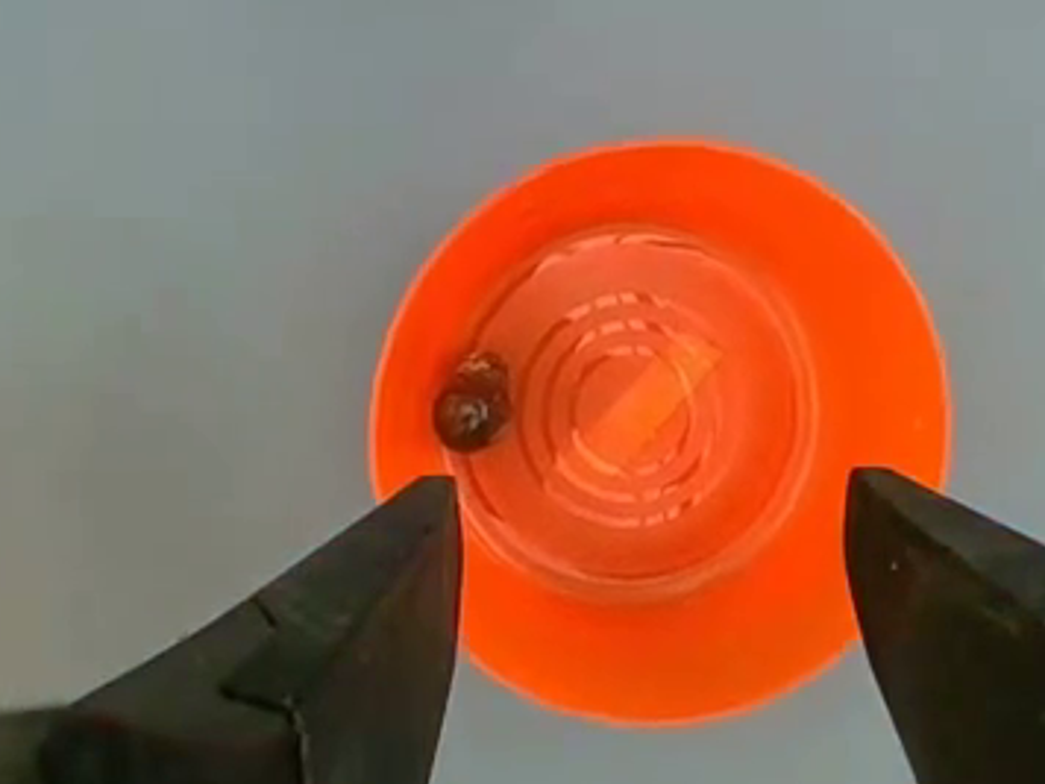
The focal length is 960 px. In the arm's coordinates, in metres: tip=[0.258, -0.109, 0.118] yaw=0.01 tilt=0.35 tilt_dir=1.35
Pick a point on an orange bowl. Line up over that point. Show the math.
Orange bowl: pixel (697, 309)
Spot straight below the gripper: (564, 436)
Offset right in the picture ≈ 0.031 m
Offset up in the picture ≈ 0.031 m
Picture right, in the arm's axes = (cos(yaw), sin(yaw)) = (cos(0.01), sin(0.01)) = (1.000, 0.010)
Picture up, in the arm's axes = (-sin(yaw), cos(yaw)) = (-0.010, 1.000)
Move = offset right × picture right + offset up × picture up = 0.031 × (1.000, 0.010) + 0.031 × (-0.010, 1.000) = (0.031, 0.031) m
Goal = tip + move = (0.258, -0.109) + (0.031, 0.031) = (0.289, -0.078) m
Distance to move = √(0.031² + 0.031²) = 0.044 m
Lined up already (within 0.02 m)? 0.044 ≥ 0.02, so no
